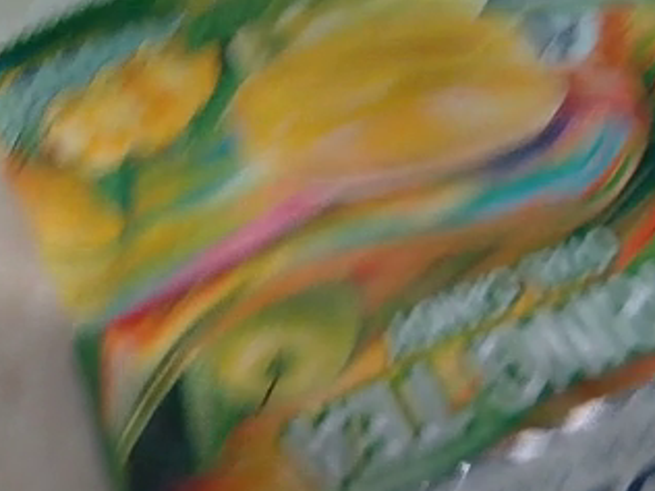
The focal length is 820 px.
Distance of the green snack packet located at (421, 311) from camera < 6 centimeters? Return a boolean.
false
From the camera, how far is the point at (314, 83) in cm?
13.5 centimeters
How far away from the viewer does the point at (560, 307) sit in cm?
11.8 centimeters
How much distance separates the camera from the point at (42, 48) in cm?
14.8 centimeters
